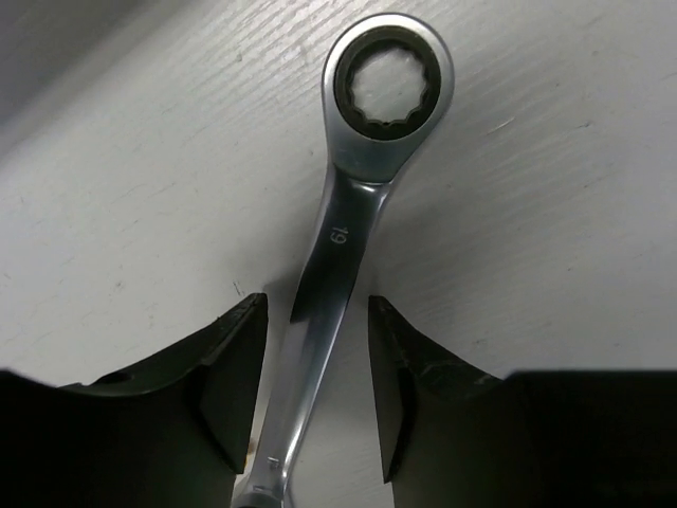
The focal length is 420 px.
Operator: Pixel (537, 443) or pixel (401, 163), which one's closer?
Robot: Looks like pixel (537, 443).
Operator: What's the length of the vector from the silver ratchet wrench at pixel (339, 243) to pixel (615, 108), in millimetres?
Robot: Roughly 89 mm in a straight line.
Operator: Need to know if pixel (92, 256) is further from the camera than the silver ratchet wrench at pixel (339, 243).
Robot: yes
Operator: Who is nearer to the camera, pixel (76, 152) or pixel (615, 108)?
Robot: Pixel (615, 108), I think.
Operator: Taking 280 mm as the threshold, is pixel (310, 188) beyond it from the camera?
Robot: no
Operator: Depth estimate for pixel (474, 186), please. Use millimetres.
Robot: 130 mm from the camera.
